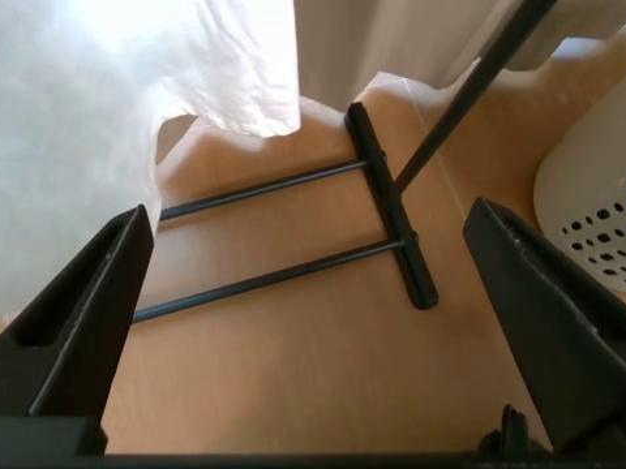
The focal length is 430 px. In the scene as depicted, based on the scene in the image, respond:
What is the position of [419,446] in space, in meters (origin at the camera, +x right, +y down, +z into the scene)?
(0.166, 0.333, 0.681)

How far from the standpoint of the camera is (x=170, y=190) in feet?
2.569

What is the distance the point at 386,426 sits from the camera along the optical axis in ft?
2.254

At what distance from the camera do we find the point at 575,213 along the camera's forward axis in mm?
708

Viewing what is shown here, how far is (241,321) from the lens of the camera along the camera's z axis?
2.355ft

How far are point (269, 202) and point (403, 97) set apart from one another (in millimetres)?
359

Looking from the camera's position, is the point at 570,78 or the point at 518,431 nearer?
the point at 518,431

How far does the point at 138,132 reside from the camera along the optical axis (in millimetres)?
397

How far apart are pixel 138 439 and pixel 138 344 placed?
146mm

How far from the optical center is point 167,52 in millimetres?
355

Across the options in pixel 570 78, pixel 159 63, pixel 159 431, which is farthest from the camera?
pixel 570 78

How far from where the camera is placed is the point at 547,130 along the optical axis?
0.894 meters

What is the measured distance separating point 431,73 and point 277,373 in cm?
61.5

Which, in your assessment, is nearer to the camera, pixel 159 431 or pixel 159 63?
pixel 159 63

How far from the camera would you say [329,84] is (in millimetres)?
776

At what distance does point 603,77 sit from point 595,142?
0.414 m

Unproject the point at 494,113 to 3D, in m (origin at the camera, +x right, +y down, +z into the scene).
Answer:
(0.368, -0.245, 0.899)

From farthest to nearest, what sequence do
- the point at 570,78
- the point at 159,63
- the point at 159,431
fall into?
the point at 570,78 > the point at 159,431 > the point at 159,63

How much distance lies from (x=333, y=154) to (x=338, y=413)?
1.536 ft

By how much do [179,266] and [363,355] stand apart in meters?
0.348

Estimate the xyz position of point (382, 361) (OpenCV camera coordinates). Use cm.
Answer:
(11.5, 21.1, 71.7)

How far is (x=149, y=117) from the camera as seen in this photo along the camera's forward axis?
1.339 feet
